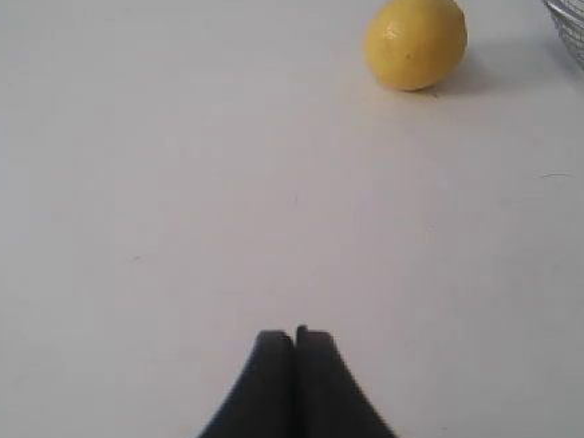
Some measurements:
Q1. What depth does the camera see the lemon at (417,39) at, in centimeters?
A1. 37.1

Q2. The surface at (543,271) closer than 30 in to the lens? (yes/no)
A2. yes

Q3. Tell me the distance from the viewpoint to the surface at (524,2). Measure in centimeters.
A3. 48.3

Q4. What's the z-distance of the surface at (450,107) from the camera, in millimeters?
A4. 394

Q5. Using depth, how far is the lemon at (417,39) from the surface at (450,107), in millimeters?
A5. 48

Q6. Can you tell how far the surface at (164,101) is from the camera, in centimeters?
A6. 42.9

